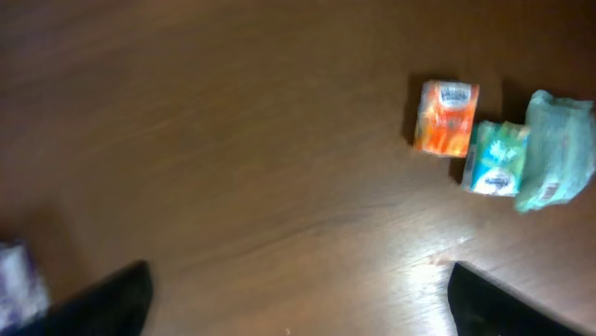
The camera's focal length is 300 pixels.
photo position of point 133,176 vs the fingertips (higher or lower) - higher
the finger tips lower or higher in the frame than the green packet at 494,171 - lower
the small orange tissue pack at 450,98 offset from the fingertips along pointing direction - 25 centimetres
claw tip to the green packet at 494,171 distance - 32 centimetres
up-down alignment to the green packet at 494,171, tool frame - down: 7 centimetres
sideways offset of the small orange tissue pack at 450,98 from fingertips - right: 16 centimetres
